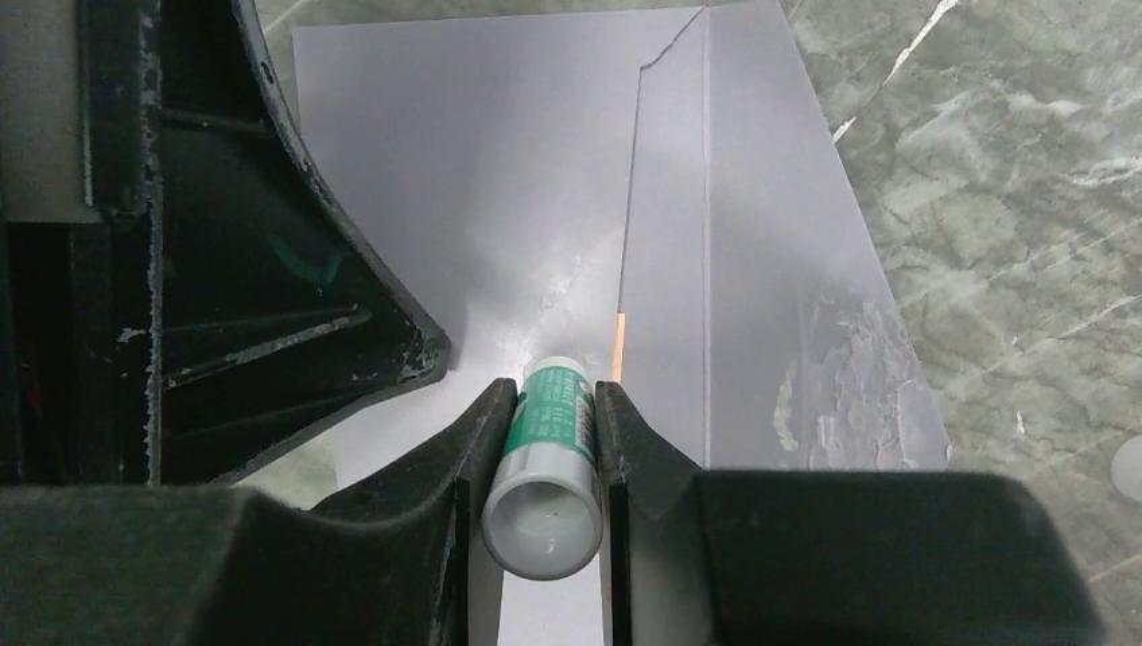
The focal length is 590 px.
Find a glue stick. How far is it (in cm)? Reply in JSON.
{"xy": [540, 521], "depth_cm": 9.5}
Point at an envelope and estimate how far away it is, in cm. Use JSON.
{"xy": [581, 167], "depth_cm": 15.9}
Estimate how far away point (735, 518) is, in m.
0.034
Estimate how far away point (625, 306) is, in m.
0.164
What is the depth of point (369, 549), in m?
0.048
